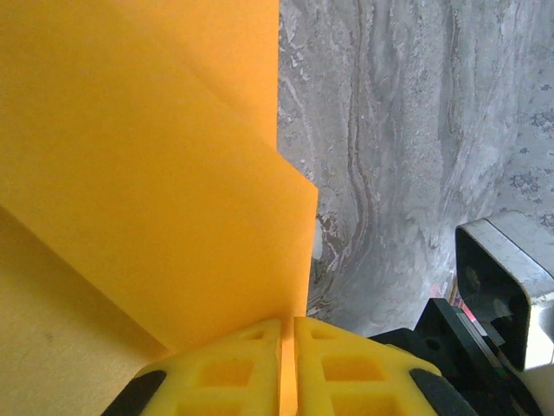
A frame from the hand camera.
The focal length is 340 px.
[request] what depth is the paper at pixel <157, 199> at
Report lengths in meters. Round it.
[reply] 0.06 m
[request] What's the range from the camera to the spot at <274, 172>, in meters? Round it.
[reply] 0.08 m
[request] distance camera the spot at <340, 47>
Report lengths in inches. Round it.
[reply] 4 in
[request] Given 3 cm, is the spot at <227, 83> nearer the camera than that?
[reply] no
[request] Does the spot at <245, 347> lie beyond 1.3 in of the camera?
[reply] yes
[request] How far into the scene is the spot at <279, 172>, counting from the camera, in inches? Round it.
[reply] 3 in
